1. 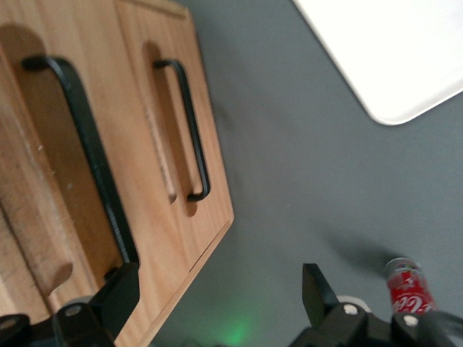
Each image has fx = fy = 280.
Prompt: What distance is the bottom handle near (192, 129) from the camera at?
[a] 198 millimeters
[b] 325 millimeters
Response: [b]

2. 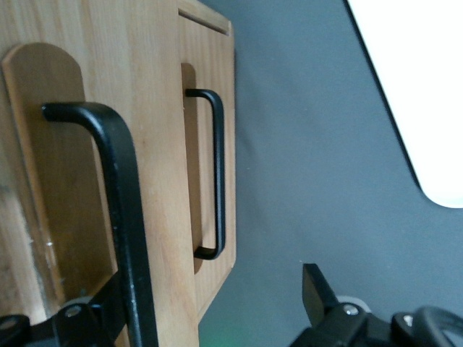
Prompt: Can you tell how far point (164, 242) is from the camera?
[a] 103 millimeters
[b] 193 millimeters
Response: [b]

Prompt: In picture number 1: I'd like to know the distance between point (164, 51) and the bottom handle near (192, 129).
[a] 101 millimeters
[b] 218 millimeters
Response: [a]

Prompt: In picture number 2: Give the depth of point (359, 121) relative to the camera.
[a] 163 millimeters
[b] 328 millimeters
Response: [b]

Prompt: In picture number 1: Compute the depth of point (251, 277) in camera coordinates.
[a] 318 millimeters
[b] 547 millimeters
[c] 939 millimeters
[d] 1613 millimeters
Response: [b]

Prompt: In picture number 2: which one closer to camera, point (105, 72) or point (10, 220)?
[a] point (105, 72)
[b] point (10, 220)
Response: [b]

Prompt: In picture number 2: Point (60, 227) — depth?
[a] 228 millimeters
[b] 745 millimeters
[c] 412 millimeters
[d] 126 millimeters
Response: [d]

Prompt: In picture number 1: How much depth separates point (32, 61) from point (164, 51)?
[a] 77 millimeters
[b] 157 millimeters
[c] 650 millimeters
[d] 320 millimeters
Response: [b]

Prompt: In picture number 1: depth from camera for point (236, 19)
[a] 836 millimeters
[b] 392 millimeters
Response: [b]

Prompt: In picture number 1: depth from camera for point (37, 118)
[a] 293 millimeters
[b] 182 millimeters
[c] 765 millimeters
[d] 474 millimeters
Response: [b]

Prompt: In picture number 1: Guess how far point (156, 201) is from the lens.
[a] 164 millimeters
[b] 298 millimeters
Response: [b]

